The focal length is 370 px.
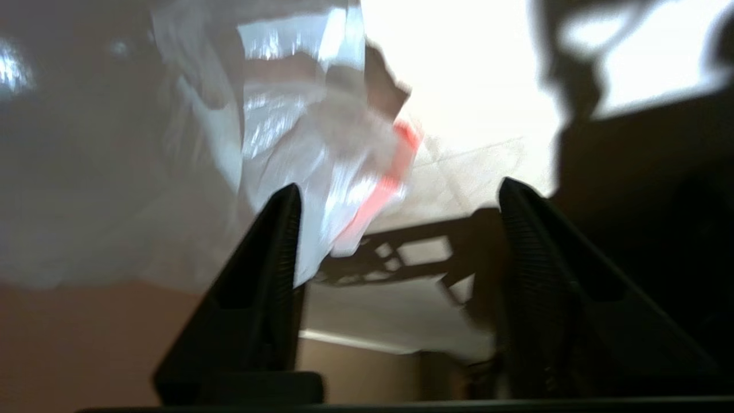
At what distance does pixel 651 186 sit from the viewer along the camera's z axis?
1.270ft

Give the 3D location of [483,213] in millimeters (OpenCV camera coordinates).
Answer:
(150, 1, 472)

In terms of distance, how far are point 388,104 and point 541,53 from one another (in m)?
0.136

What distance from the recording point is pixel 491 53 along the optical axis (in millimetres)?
305

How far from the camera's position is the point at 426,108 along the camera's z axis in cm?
35.7

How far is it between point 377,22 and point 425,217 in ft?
0.876

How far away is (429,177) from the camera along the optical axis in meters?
0.438

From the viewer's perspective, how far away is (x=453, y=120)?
0.368 meters

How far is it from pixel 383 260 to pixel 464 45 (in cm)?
36.7

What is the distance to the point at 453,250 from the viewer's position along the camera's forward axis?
0.550 meters

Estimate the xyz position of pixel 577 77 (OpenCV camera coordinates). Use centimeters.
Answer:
(18.1, -11.5, 31.5)

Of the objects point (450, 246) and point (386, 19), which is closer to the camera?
point (386, 19)

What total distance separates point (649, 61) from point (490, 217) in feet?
0.763

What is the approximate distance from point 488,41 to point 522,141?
12.2 centimetres

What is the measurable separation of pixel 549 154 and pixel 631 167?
8.2cm

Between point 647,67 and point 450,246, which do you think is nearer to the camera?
point 647,67

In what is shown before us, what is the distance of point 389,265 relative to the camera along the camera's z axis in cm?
60.9

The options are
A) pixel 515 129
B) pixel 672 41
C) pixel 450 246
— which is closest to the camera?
pixel 672 41

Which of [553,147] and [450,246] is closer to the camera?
[553,147]

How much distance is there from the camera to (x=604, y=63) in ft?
0.988

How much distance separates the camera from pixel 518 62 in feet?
1.015

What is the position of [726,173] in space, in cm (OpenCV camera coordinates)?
(33.6, -3.7, 34.3)

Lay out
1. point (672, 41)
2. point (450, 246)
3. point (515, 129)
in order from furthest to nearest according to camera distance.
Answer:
point (450, 246) > point (515, 129) > point (672, 41)
